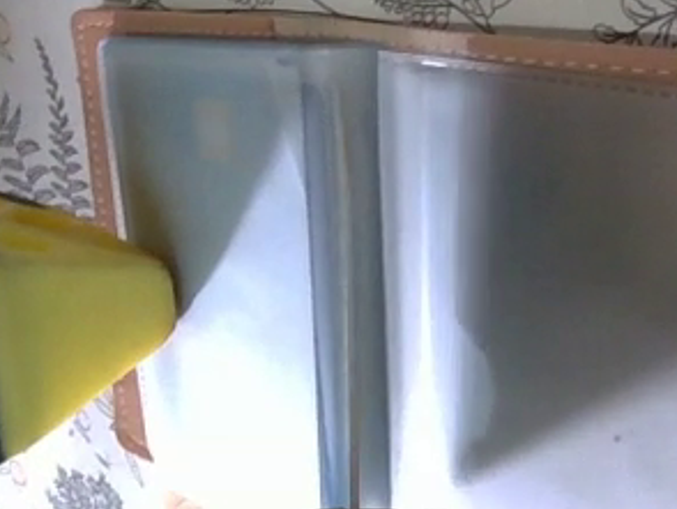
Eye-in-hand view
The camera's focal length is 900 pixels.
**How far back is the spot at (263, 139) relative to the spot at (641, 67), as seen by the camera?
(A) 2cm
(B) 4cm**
B

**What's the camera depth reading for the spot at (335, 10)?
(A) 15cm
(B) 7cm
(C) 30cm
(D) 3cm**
A

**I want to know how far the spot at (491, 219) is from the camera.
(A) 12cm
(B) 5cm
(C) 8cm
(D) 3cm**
A

